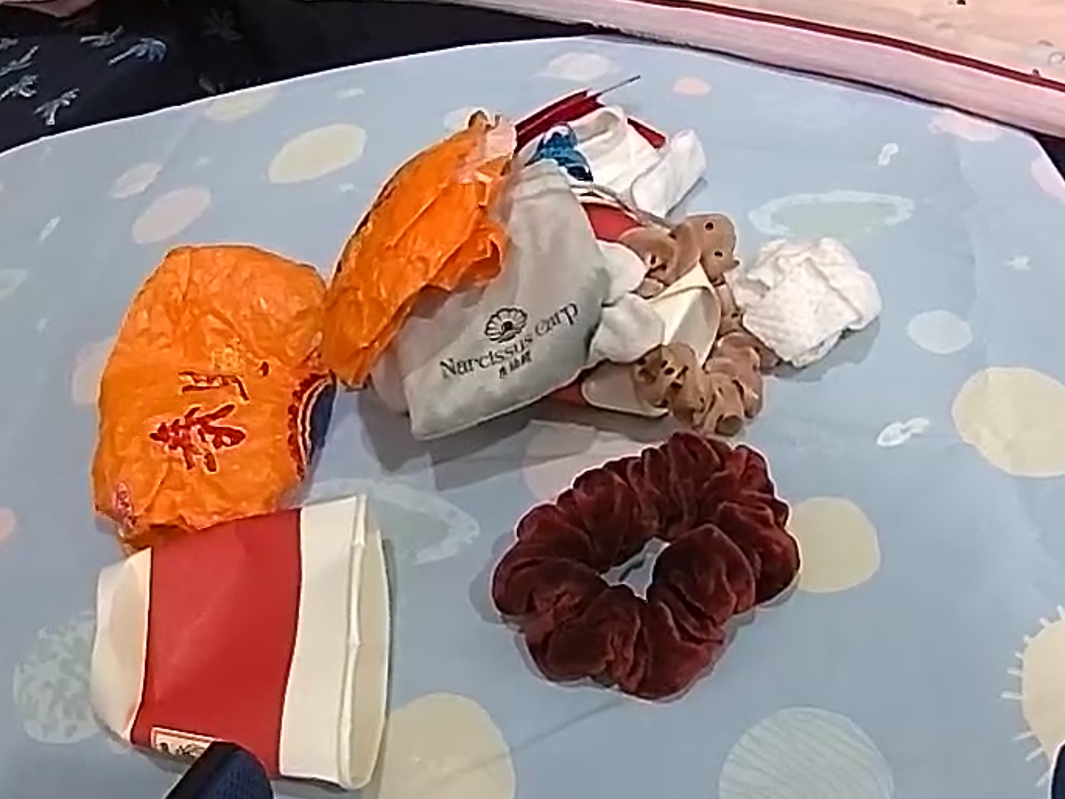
Query: If you listed the objects in the order a Hebrew reader scans a line, which comes last, the dark red scrunchie or the red-and-white paper cup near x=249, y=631?
Result: the red-and-white paper cup
Query: What sign is the red-and-white paper cup's horizontal offset from centre if leftward counts as positive, negative or positive?
Result: positive
